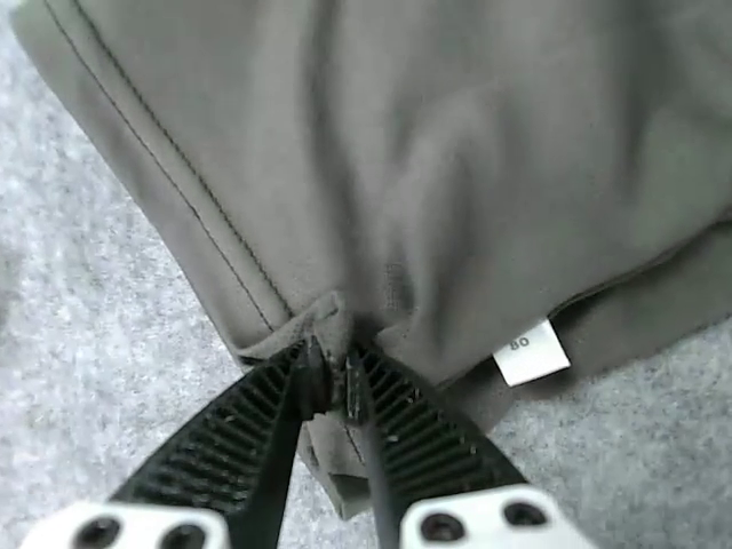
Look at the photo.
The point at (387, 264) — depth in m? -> about 0.136 m
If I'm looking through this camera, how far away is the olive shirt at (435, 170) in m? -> about 0.132 m
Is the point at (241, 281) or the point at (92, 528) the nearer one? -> the point at (92, 528)
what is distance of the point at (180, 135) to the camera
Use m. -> about 0.140 m
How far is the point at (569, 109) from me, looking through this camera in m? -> about 0.130 m
